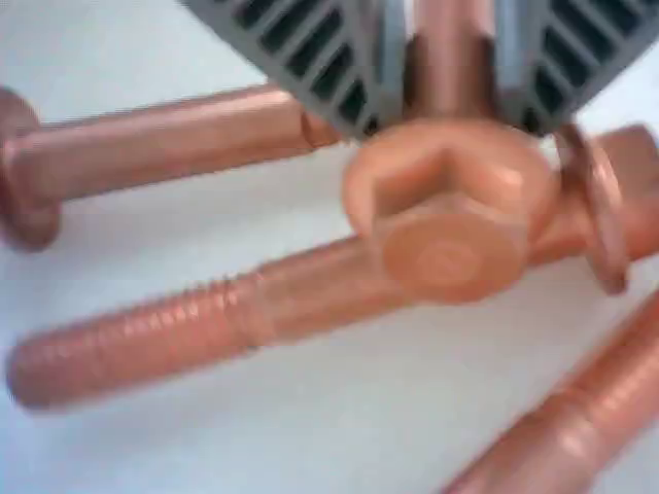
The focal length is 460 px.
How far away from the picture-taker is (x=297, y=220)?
0.471ft

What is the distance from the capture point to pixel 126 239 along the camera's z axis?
143 millimetres

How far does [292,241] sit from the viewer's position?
0.478 ft

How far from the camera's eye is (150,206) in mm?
140

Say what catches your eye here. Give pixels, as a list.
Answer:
- copper bolt (442, 222)

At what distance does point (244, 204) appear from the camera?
0.463ft

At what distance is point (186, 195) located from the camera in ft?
0.46

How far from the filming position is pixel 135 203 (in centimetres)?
14.0
